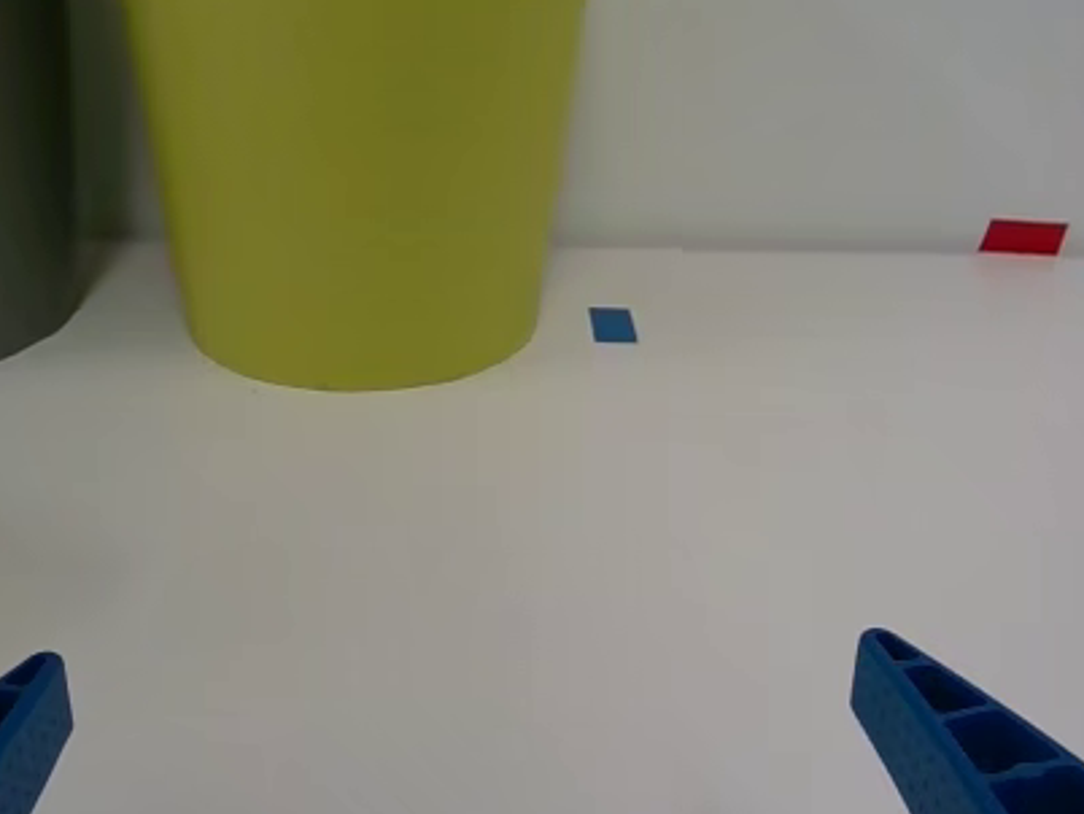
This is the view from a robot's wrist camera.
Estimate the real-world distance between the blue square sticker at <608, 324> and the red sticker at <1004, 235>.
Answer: 26.0 centimeters.
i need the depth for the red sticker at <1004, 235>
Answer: 58.1 centimeters.
